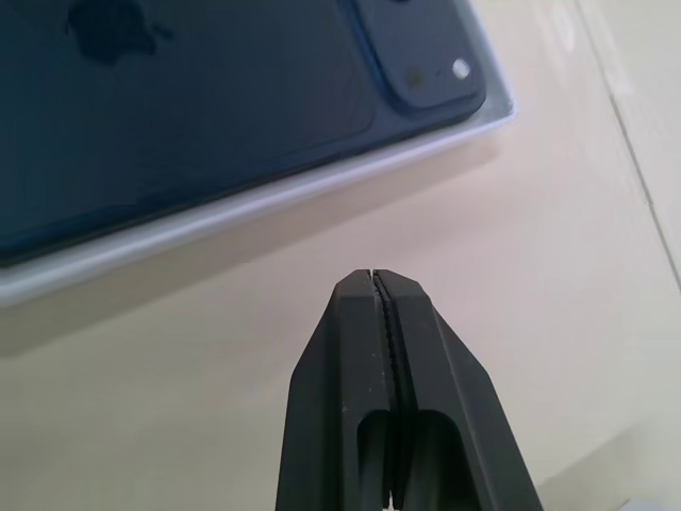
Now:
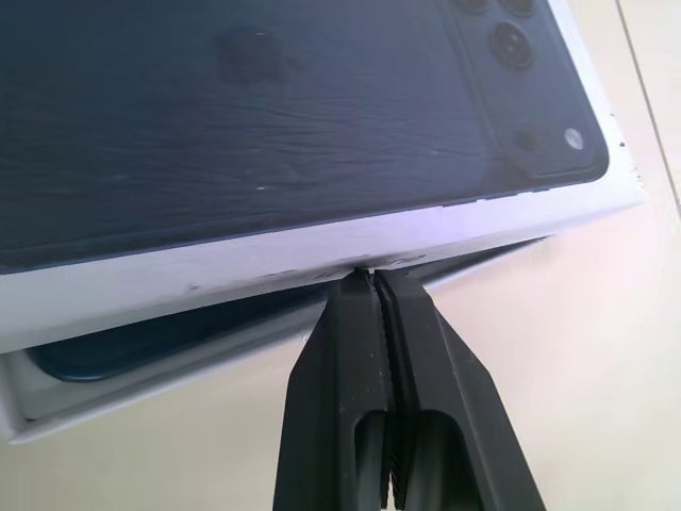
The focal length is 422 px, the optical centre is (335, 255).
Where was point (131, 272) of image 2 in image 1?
out of view
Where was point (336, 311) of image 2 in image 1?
on the gripper
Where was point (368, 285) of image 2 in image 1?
on the gripper
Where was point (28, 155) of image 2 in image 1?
out of view
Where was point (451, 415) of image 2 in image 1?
on the gripper
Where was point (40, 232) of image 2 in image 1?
out of view
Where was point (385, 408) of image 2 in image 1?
on the gripper
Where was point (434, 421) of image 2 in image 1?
on the gripper
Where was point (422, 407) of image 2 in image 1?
on the gripper
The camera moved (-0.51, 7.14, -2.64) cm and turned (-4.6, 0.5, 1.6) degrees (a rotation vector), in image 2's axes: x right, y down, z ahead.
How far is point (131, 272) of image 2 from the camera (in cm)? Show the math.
In image 1: out of view, so can't triangulate
Depth by eye ≈ 7.3 cm
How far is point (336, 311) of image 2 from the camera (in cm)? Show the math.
In image 1: it moves with the camera, so can't triangulate
Depth by eye ≈ 7.4 cm
